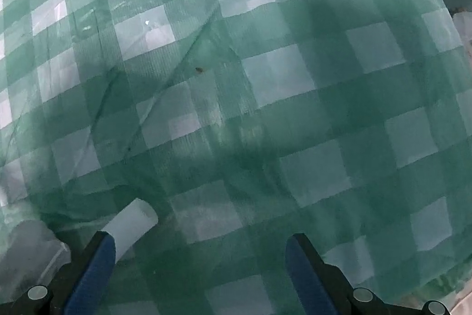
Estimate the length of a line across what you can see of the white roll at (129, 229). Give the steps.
True size ≈ 1.9 cm
Edges: (116, 215), (138, 239)
Apparent size = √((138 - 116)² + (239 - 215)²) = 33 px
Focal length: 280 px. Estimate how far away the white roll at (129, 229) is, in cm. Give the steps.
Depth = focal length · true size / apparent size = 280 · 1.9 / 33 = 16.1 cm
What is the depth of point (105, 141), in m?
0.168
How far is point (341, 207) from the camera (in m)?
0.146
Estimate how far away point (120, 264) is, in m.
0.169
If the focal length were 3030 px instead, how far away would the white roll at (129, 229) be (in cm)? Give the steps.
Depth = focal length · true size / apparent size = 3030 · 1.9 / 33 = 174.5 cm
